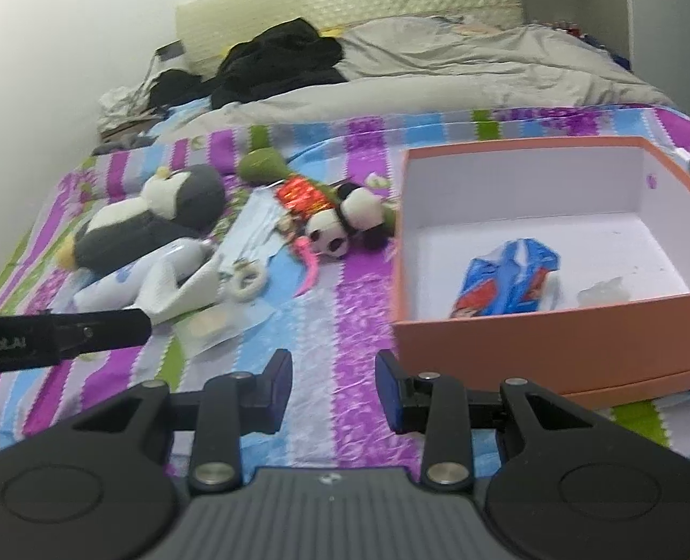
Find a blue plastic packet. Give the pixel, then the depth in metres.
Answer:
(506,284), 0.340 metres

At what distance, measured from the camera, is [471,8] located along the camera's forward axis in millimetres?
1597

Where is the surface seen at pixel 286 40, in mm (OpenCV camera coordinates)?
(-179, -747, 1077)

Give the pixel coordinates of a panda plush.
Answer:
(342, 222)

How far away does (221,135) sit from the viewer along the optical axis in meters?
0.824

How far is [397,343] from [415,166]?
0.975ft

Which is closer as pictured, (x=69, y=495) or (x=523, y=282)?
(x=69, y=495)

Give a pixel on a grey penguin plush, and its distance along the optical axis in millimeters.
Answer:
(154,216), 602 millimeters

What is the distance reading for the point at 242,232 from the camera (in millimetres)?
595

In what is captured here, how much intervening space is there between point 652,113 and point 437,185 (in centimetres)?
58.3

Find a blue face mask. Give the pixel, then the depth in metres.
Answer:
(254, 233), 0.596 metres

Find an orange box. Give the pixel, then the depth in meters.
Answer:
(568, 345), 0.235 meters

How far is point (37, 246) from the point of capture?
0.809 metres

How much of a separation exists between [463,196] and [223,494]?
0.504 metres

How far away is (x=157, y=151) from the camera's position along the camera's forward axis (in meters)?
0.873

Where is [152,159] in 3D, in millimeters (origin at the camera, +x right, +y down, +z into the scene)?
(-473, -294, 868)

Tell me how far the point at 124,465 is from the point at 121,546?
1.8 cm

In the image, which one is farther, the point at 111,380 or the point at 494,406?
the point at 111,380

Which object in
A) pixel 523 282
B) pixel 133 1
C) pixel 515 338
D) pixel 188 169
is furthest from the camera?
pixel 133 1

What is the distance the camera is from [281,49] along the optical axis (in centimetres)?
106.7

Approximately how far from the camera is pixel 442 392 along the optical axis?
3.52 inches

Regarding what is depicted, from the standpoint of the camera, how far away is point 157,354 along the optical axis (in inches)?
17.20
